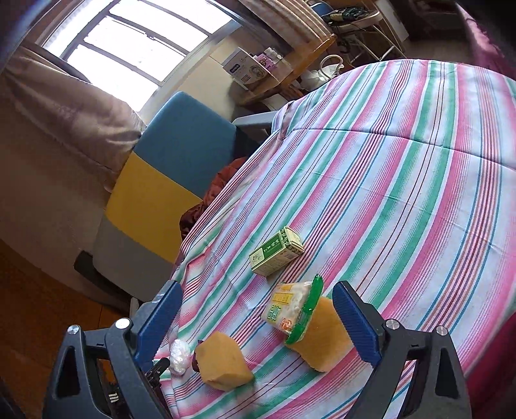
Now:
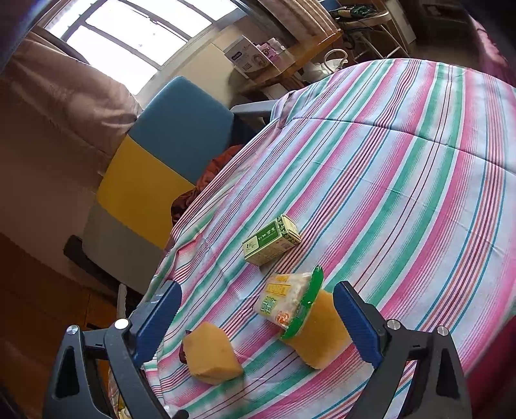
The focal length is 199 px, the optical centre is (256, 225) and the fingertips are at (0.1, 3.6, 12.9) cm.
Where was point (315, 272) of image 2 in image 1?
[315, 280]
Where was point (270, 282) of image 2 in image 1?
[276, 292]
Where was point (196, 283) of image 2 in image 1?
[207, 294]
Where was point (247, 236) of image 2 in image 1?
[254, 248]
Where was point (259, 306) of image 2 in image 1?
[266, 315]
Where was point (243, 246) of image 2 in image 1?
[250, 258]
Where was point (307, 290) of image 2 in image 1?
[308, 297]
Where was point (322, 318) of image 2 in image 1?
[324, 323]
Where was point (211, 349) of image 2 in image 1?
[222, 357]
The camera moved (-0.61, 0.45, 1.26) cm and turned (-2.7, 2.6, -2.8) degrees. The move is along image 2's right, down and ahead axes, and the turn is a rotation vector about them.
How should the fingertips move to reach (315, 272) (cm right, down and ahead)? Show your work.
Same point in image 1: (315, 280)
Lens distortion: small
Without the rotation = (315, 280) rotated by (2.7, -2.6, 2.8) degrees = (302, 272)
Parallax in x = 302 - 315 = -13 px
Pixels from centre = 302 - 256 = 46 px
Depth = (focal length × move right - pixels from centre × move ahead) / parallax = (199 × (-0.61) - 46 × 1.26) / (-13) = (-121.39 - 57.96) / (-13) = -179.35 / (-13) = 13.8 cm
Right of the camera ≈ 4.3 cm
Down from the camera ≈ 3.4 cm
Offset = (right, down, depth) - fingertips = (4.3, 3.4, 13.8) - (0.1, 3.6, 12.9) = (4.2, -0.2, 0.9) cm
Between the fingers? maybe
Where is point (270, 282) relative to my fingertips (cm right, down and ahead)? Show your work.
Same point in image 1: (276, 292)
Lens distortion: small
Without the rotation = (276, 292) rotated by (2.7, -2.6, 2.8) degrees = (264, 282)
Parallax in x = 264 - 270 = -6 px, too small to triangulate
Estimated depth ≈ 20.7 cm
Right of the camera ≈ 1.5 cm
Down from the camera ≈ 6.1 cm
Offset = (right, down, depth) - fingertips = (1.5, 6.1, 20.7) - (0.1, 3.6, 12.9) = (1.4, 2.5, 7.8) cm
Between the fingers? no
